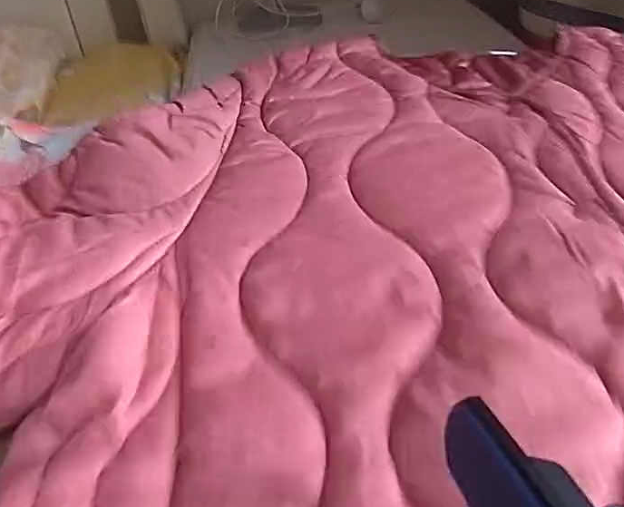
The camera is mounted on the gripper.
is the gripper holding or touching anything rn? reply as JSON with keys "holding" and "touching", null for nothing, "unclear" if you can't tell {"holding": null, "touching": "unclear"}
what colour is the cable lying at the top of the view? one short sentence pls The cable is white.
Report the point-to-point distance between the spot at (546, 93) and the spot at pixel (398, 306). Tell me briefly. Somewhere around 0.197 meters.
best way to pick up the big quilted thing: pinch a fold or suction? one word Pinch
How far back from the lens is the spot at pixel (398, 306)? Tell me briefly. Approximately 0.208 meters.
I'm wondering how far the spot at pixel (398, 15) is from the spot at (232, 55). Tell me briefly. ~0.296 meters
